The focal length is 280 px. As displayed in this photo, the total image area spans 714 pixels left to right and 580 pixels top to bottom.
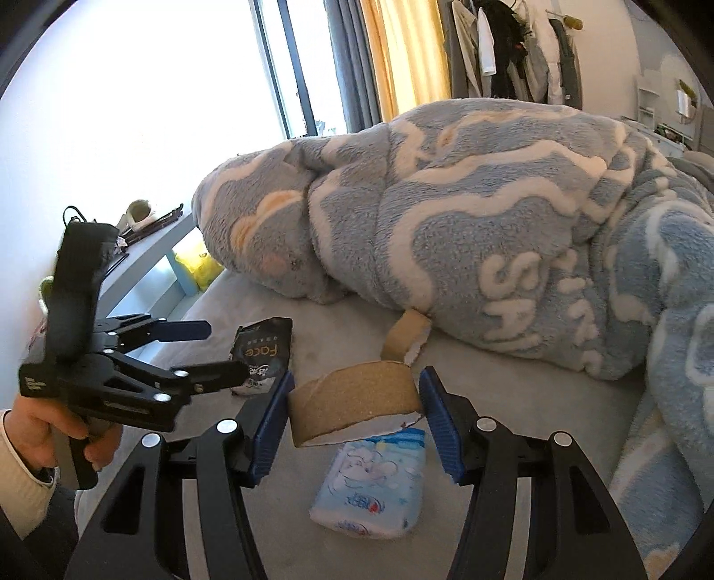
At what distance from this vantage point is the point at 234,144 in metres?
1.46

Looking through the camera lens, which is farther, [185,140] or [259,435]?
[185,140]

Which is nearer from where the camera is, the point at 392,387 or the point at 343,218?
the point at 392,387

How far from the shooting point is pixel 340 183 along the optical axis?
22.7 cm

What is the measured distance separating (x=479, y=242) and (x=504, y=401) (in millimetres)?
118

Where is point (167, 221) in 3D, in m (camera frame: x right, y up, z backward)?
(-0.555, 0.234, -0.645)

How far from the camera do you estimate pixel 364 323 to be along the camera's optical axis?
25.5 cm

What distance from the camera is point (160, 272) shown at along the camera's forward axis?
3.540ft

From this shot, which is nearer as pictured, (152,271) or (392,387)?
(392,387)

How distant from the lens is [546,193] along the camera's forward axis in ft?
0.51

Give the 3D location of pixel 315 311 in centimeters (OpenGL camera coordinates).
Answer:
(-4.1, -1.0, -27.7)

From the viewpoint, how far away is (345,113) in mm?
1480

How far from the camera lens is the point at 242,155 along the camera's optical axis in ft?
0.80

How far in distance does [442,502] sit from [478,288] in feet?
0.47

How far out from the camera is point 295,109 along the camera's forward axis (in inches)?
72.35

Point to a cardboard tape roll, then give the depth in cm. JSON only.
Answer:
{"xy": [353, 397], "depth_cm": 8.8}

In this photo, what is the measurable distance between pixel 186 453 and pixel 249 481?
0.075 ft

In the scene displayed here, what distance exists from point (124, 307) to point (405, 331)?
4.162 ft
